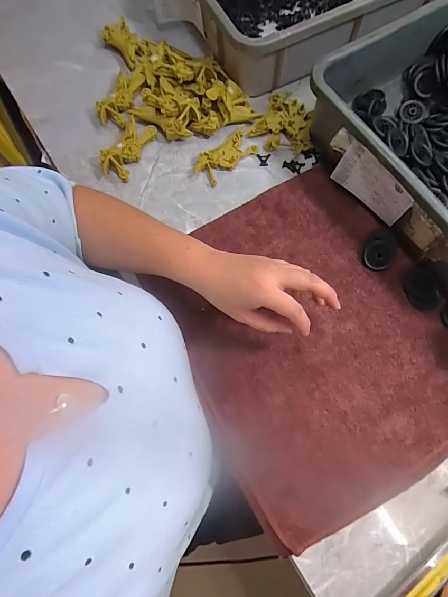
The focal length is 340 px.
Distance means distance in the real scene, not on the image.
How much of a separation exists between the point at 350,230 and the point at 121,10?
60.3cm

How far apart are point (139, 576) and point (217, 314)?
10.56 inches

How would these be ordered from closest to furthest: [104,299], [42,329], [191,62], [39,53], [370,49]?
[42,329] < [104,299] < [370,49] < [191,62] < [39,53]

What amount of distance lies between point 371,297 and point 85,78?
57.6cm

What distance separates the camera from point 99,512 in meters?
0.219

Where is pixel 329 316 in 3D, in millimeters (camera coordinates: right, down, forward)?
(134, 23, 438)

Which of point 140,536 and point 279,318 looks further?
point 279,318

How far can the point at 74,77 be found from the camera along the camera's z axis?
1.918 ft

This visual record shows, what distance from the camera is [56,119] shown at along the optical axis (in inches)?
21.88

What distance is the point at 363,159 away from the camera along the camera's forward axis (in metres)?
0.432

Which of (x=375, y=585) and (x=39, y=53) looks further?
(x=39, y=53)

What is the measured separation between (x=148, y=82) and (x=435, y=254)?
20.11 inches

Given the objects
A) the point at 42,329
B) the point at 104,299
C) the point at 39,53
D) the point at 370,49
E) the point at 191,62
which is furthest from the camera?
the point at 39,53

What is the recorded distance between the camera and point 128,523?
0.236 m

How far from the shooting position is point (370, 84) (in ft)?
1.734

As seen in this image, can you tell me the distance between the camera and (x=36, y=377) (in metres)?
0.219

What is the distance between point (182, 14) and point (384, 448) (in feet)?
2.469

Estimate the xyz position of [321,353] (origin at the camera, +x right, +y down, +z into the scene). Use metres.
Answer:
(0.119, 0.067, 0.421)

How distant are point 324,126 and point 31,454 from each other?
1.626 feet

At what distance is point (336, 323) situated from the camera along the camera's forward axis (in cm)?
43.2

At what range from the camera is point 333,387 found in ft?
1.336

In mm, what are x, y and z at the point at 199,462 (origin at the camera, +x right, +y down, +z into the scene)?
(-22, 149, 314)
